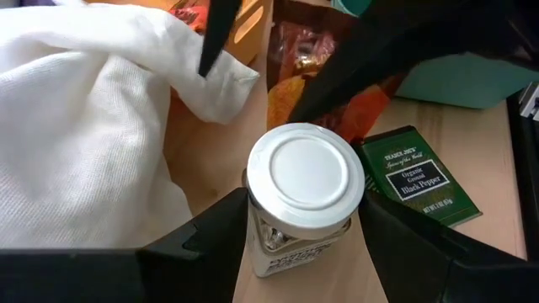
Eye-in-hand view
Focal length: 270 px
Facing the lens head-on, would the white cloth @ (94, 57) be off to your right or left? Format: JSON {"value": "right"}
Would a gripper entering from the right border of the photo reach the white cloth @ (94, 57) sooner than one entering from the left border? Format: JSON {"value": "no"}
